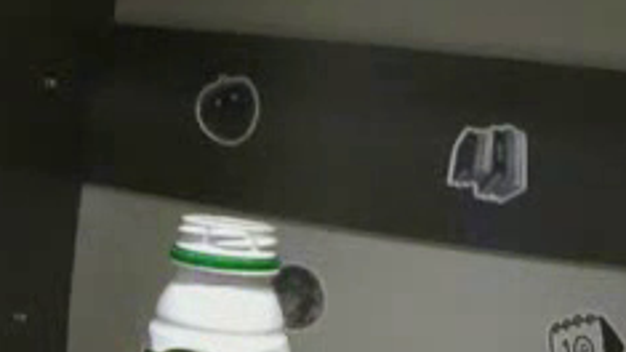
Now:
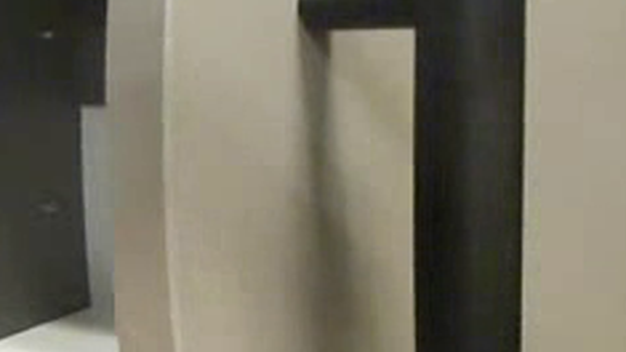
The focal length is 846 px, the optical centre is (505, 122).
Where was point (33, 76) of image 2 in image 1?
[23, 137]
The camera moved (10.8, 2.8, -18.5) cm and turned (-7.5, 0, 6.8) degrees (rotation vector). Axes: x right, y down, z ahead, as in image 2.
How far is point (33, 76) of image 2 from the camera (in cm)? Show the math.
Same point in image 1: (23, 137)
Lens distortion: too large to triangulate
Depth ≈ 61.0 cm
